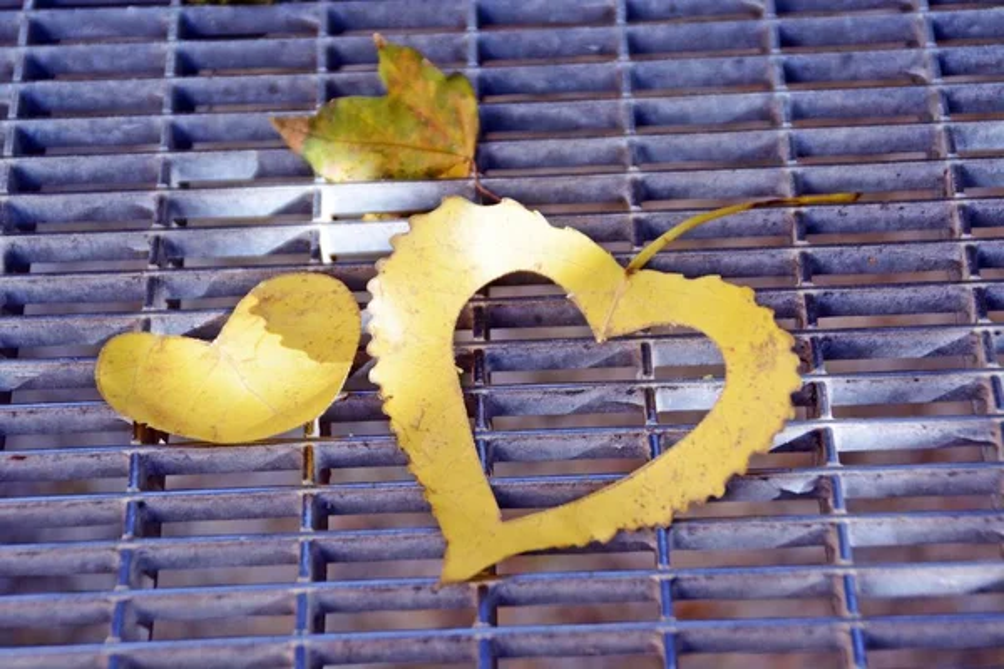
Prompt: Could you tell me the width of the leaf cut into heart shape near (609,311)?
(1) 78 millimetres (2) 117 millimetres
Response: 1

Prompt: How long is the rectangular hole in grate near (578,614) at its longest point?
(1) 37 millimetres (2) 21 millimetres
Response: 1

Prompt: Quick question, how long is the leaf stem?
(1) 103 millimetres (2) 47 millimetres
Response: 2

